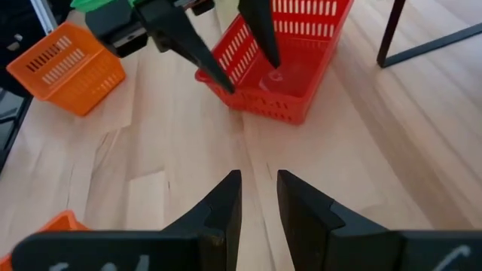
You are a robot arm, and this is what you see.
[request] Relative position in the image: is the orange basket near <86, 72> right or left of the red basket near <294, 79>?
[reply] left
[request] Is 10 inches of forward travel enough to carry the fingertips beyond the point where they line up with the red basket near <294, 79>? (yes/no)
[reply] yes
